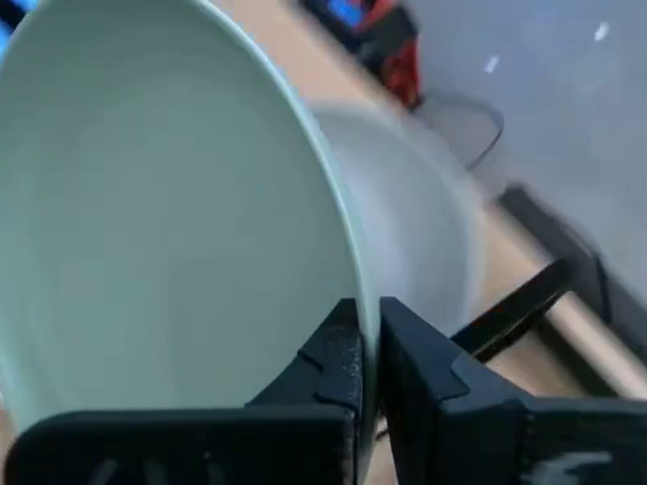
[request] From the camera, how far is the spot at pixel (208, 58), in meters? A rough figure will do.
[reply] Estimated at 0.12 meters.
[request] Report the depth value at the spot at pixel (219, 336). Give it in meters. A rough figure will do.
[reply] The spot at pixel (219, 336) sits about 0.15 meters away.
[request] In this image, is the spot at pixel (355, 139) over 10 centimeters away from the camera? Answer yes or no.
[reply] Yes.
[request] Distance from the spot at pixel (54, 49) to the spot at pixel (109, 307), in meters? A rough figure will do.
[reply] approx 0.10 meters
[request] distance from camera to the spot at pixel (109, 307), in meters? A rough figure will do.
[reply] Somewhere near 0.18 meters.
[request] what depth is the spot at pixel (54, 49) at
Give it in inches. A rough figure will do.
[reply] The spot at pixel (54, 49) sits about 6 inches away.
